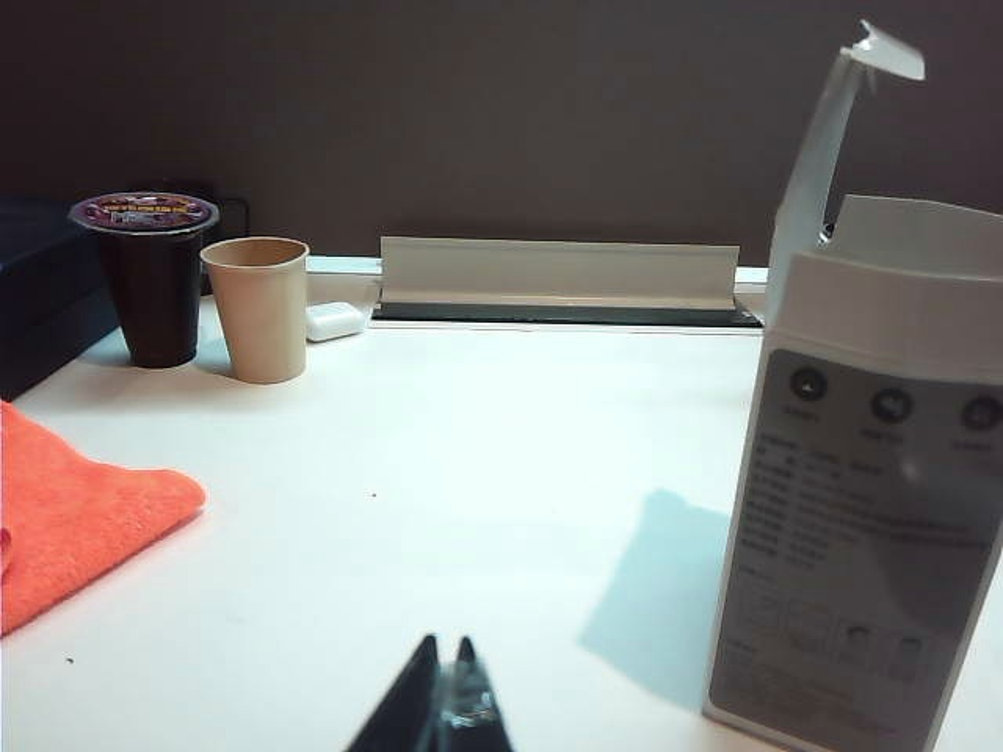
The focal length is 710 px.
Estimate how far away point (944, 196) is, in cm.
75.4
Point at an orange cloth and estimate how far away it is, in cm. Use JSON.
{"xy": [79, 516], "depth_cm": 36.0}
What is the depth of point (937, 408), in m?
0.200
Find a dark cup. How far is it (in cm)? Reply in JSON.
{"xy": [151, 231], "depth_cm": 48.5}
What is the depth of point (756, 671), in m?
0.260
